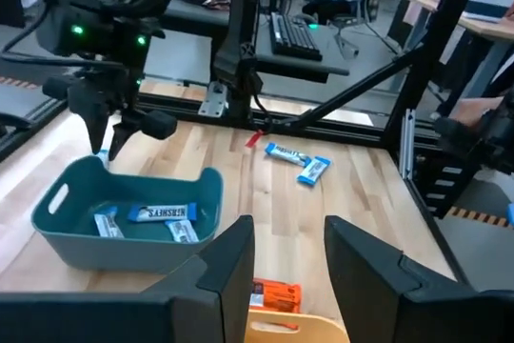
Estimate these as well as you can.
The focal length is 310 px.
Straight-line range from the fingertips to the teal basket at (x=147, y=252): 10.8 inches.
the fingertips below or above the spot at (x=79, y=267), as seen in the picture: Above.
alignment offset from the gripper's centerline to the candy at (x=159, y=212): 6.3 inches to the left and 5.8 inches down.
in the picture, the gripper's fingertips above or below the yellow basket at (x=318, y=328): Above.
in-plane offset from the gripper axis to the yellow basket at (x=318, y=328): 1.6 inches to the right and 7.0 inches down.
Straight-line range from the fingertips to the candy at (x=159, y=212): 14.6 inches.
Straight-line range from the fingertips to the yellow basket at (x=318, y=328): 8.8 inches.
